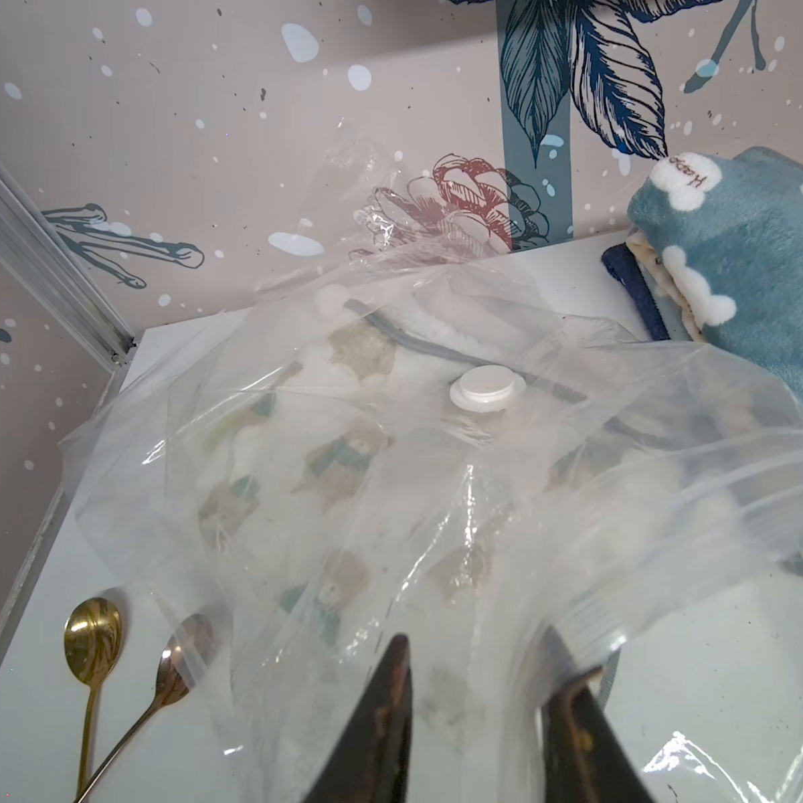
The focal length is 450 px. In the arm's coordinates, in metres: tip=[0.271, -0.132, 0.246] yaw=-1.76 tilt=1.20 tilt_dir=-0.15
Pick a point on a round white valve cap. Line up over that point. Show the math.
Round white valve cap: pixel (470, 391)
Where the gripper would land: (504, 759)
Offset right in the picture ~ -0.016 m
Offset up in the picture ~ 0.232 m
Picture right, in the arm's axes = (cos(yaw), sin(yaw)) = (cos(-1.76), sin(-1.76)) = (-0.188, -0.982)
Picture up, in the arm's axes = (-sin(yaw), cos(yaw)) = (0.982, -0.188)
Move = offset right * picture right + offset up * picture up = -0.016 * (-0.188, -0.982) + 0.232 * (0.982, -0.188) = (0.231, -0.028) m
Goal = tip + move = (0.271, -0.132) + (0.231, -0.028) = (0.502, -0.160) m
Distance to move = sqrt(0.231**2 + (-0.028)**2) = 0.233 m
Lined up before the move (within 0.02 m)? 0.233 >= 0.02, so no
